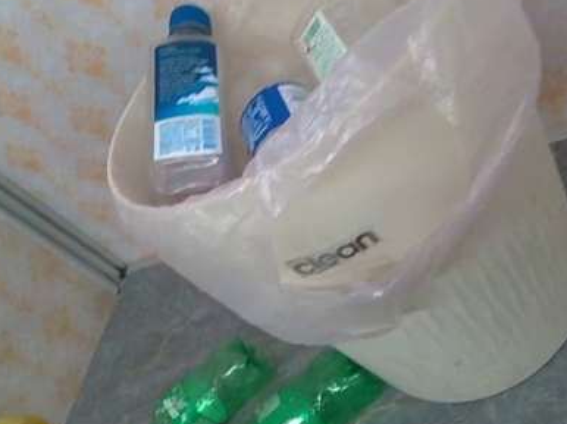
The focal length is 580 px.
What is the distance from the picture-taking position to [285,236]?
0.862 feet

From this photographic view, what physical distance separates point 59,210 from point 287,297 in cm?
70.3

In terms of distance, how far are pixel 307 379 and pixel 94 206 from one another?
0.50 meters

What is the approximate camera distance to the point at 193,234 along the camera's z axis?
27.3 centimetres

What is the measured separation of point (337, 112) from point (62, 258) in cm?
79.3

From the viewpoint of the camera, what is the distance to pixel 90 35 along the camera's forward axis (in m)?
0.63

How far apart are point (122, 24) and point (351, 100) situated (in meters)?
0.46

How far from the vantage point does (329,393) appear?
0.48 m

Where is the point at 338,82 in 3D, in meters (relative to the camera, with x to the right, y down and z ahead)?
(0.021, -0.049, 0.221)

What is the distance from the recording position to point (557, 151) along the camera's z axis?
21.53 inches

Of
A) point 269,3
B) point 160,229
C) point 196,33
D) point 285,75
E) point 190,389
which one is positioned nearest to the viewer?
point 160,229

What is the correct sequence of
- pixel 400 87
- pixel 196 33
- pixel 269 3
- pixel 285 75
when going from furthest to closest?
pixel 285 75
pixel 269 3
pixel 196 33
pixel 400 87

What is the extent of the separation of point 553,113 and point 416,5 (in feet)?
1.39

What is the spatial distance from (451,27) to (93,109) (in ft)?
1.90

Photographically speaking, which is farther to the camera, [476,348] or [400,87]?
[476,348]

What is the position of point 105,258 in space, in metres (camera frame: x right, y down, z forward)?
(-0.284, 0.076, 0.953)

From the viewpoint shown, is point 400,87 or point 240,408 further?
point 240,408

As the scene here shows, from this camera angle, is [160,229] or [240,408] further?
[240,408]

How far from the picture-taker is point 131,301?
86.1 cm

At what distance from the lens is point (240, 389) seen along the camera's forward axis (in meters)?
0.57

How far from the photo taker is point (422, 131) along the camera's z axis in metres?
0.23

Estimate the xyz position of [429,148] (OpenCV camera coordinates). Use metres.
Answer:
(0.062, -0.027, 0.238)

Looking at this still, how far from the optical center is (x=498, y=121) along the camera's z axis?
245 millimetres
